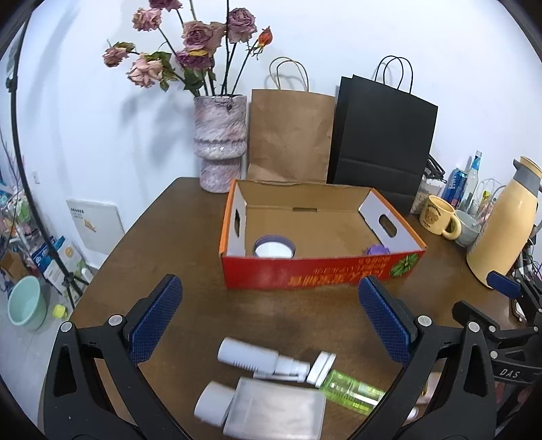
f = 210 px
Tell me the distance from the camera to the purple-rimmed white lid at (273,248). Give it in millimeters. No need to be exact. -> 348
I want to know how far the white spray bottle at (257,357) is from the camera. Give it in millimeters. No need to be exact. -> 173
What is the distance between the red cardboard box at (318,271) and the black bag at (379,142), measured point to point, in millimeters? No need to be exact. -> 340
does the flower vase at (220,142) exceed 200 mm in distance from the camera
(Y/N) -> Y
Is point (191,222) or the red cardboard box at (318,271) the nearer one? -> red cardboard box at (318,271)
Please tell me the depth of the brown bag at (288,135) as seen from the camera. Give it in millimeters. No need to be exact. -> 464
Check: the black bag at (379,142) nearer than 280 mm to camera? (Y/N) -> N
